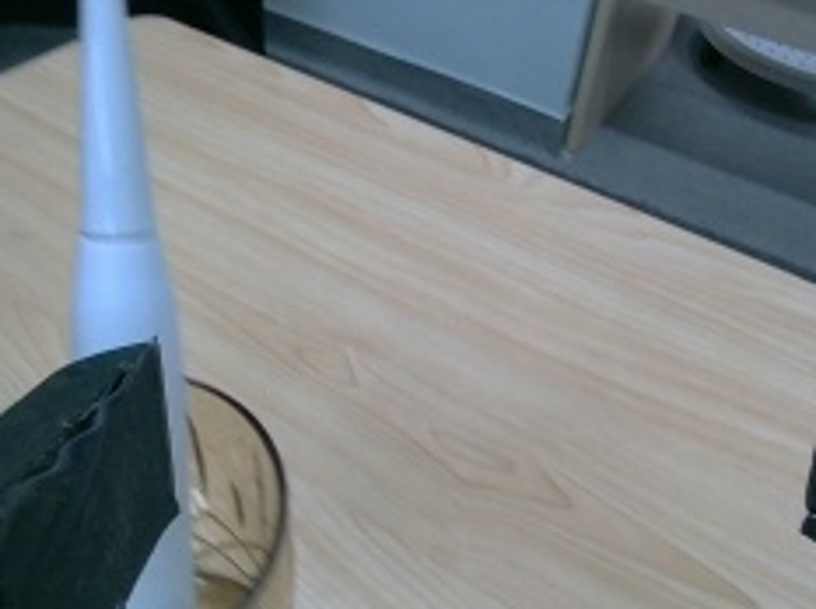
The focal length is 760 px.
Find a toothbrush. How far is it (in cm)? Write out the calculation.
Position in the image: (124, 313)
Endpoints: (72, 297), (170, 288)
Size in pixels = sqrt((170 - 72)^2 + (297 - 288)^2) = 98 px
True size ≈ 2.0 cm
Depth = focal length * true size / size in pixels = 760 * 2.0 / 98 = 15.5 cm
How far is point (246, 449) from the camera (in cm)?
18.6
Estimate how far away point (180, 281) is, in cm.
35.2
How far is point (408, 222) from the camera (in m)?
0.394
